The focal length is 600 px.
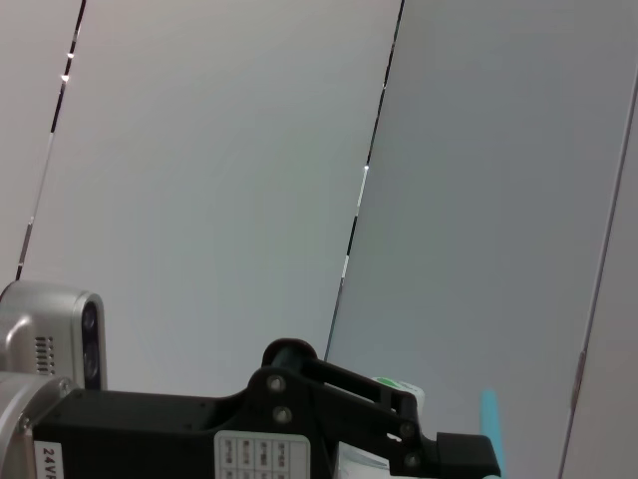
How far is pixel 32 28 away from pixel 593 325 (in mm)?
611

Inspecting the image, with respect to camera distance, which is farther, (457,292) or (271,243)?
(271,243)

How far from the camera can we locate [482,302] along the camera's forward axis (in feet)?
1.988

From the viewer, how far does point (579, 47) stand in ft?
1.853

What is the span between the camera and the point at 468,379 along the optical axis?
60.4cm

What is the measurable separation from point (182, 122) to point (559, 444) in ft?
1.685

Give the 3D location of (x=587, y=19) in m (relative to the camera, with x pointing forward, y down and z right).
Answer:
(0.563, -0.205, 0.242)

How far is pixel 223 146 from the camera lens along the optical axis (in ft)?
2.392

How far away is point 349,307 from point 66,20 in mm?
477

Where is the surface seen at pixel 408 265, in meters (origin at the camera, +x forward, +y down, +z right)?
(0.723, 0.030, 0.099)

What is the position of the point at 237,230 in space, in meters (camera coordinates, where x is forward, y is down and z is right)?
(0.745, -0.014, -0.108)

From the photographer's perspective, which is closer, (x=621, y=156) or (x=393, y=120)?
(x=621, y=156)

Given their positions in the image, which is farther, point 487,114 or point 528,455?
point 487,114

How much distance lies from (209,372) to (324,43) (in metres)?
0.440

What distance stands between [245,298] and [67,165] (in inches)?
10.08

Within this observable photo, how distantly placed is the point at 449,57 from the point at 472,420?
1.384 feet

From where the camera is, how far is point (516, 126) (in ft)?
2.012

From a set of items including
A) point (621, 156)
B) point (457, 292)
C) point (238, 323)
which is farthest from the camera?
point (238, 323)

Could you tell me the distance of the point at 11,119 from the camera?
2.062ft

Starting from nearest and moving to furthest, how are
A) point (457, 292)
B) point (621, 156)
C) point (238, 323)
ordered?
1. point (621, 156)
2. point (457, 292)
3. point (238, 323)

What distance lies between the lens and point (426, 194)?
2.360 feet

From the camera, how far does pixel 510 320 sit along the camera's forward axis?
1.871ft

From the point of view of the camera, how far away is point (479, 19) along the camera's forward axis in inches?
27.46
